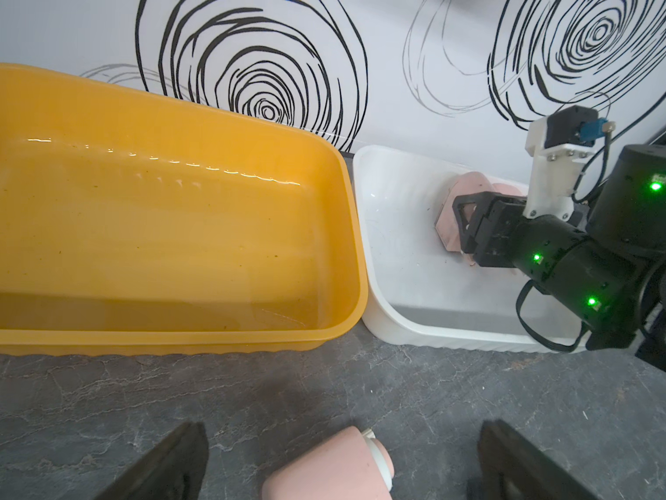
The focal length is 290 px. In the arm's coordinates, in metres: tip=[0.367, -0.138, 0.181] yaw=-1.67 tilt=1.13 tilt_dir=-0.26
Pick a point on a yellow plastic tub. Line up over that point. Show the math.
Yellow plastic tub: pixel (127, 340)
Going straight down, the gripper lands at: (284, 462)
Error right in the image ≈ -0.105 m
Error up in the image ≈ 0.058 m
Image right, in the arm's axes = (cos(yaw), sin(yaw)) = (cos(-1.67), sin(-1.67)) = (-0.099, -0.995)
Image up, in the arm's axes = (-sin(yaw), cos(yaw)) = (0.995, -0.099)
Move = error right × image right + error up × image up = -0.105 × (-0.099, -0.995) + 0.058 × (0.995, -0.099) = (0.068, 0.099) m
New position = tip + move = (0.367, -0.138) + (0.068, 0.099) = (0.435, -0.039) m
Distance to move = √(0.068² + 0.099²) = 0.120 m
Lined up to begin with (within 0.02 m)? 0.120 ≥ 0.02, so no
